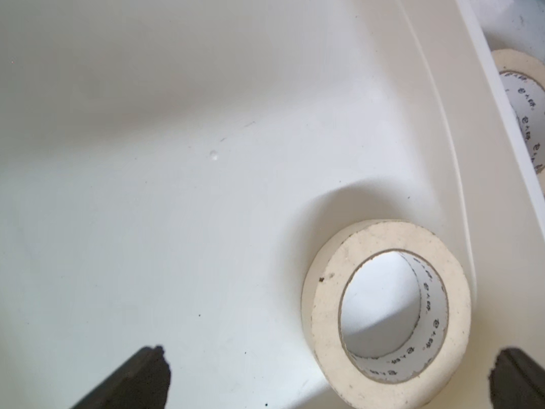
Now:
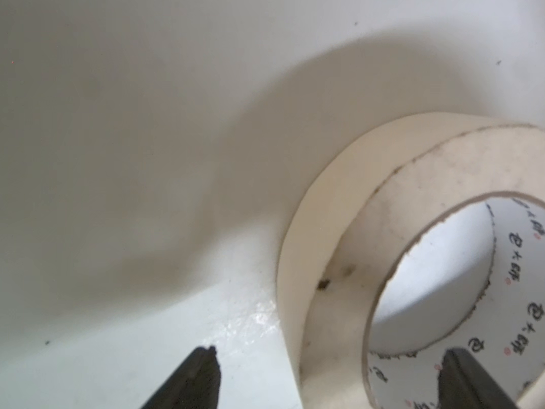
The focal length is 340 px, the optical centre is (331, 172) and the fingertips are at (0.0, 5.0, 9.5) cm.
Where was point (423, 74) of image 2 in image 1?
[371, 202]
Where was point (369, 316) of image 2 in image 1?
[340, 299]
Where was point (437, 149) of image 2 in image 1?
[366, 228]
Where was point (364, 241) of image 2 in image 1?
[337, 263]
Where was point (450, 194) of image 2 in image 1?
[374, 247]
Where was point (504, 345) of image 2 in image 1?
[422, 346]
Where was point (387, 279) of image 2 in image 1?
[348, 282]
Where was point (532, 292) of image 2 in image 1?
[434, 314]
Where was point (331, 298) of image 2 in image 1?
[324, 286]
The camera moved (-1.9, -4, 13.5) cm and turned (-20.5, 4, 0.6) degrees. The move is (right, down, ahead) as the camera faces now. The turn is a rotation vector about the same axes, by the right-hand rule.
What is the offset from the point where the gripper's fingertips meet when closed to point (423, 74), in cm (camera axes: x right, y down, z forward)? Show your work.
Same point in image 1: (371, 202)
Lens distortion: small
Without the rotation = (371, 202) rotated by (20.5, -4, -0.6) degrees = (347, 78)
Shift in x = 347 - 423 = -76 px
Pixels from centre = 347 - 331 = 16 px
Depth = (focal length * move right - pixels from centre * move ahead) / shift = (340 * (-1.9) - 16 * 13.5) / (-76) = (-646 - 216) / (-76) = -862 / (-76) = 11.3 cm
Right of the camera ~ 3.1 cm
Down from the camera ~ -3.1 cm
Offset = (right, down, depth) - fingertips = (3.1, -3.1, 11.3) - (0.0, 5.0, 9.5) = (3.1, -8.1, 1.8) cm
Is that point where the fingertips would close? no
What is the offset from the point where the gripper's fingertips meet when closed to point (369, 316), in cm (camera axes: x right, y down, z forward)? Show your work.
Same point in image 1: (340, 299)
Lens distortion: small
Without the rotation = (340, 299) rotated by (20.5, -4, -0.6) degrees = (317, 172)
Shift in y = 172 - 316 = -144 px
Pixels from centre = 172 - 172 = 0 px
Depth = (focal length * move down - pixels from centre * move ahead) / shift = (340 * (-4) - 0 * 13.5) / (-144) = (-1360 - 0) / (-144) = -1360 / (-144) = 9.4 cm
Right of the camera ~ 1.1 cm
Down from the camera ~ 3.7 cm
Offset = (right, down, depth) - fingertips = (1.1, 3.7, 9.4) - (0.0, 5.0, 9.5) = (1.1, -1.3, -0.1) cm
Is that point where the fingertips would close? maybe
